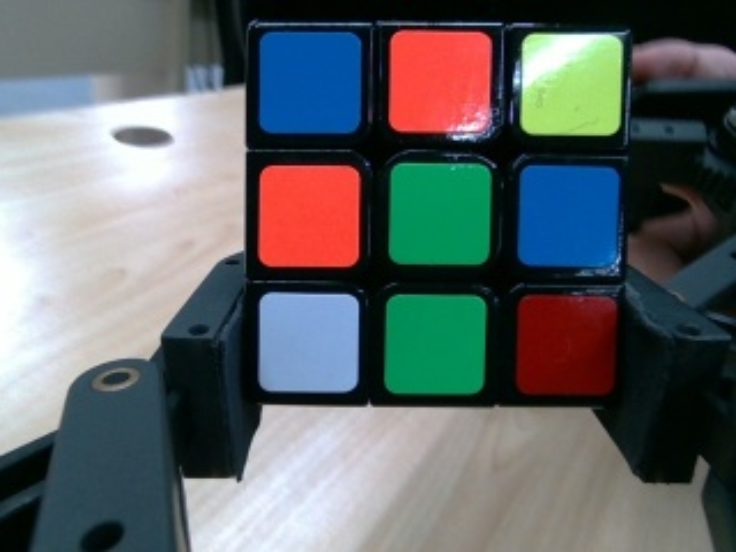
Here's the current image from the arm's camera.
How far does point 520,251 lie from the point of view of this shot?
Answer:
8.0 cm
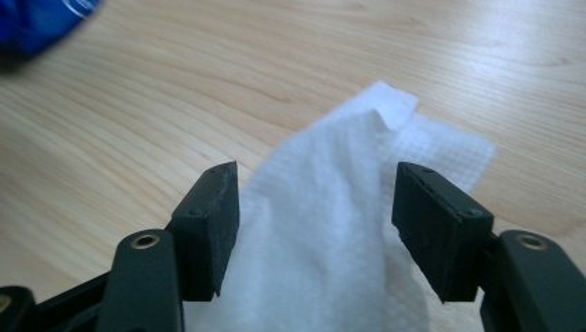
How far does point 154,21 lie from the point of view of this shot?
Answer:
20.1 cm
